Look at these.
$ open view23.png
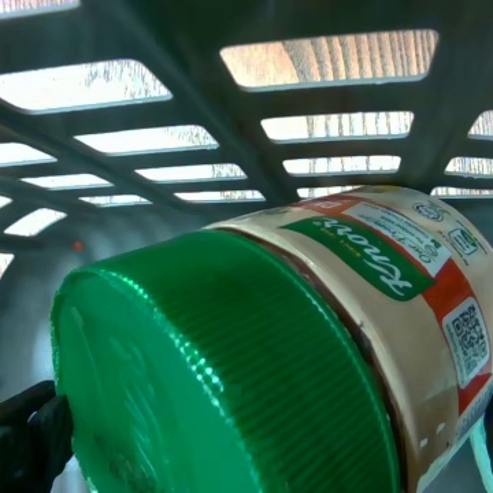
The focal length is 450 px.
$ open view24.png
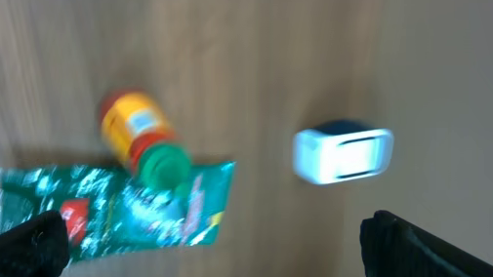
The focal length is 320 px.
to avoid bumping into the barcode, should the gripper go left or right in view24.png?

Right.

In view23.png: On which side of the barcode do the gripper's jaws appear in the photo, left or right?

Left.

